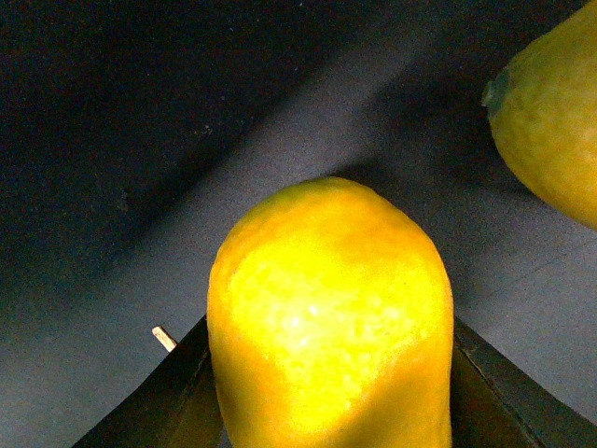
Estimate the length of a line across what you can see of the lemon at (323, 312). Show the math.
Physical size ≈ 4.7 cm
Edges: (207, 312), (452, 312)
Size in pixels = 452 - 207 = 245 px
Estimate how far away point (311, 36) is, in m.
0.10
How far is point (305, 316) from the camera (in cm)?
6.1
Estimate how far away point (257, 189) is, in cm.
11.2
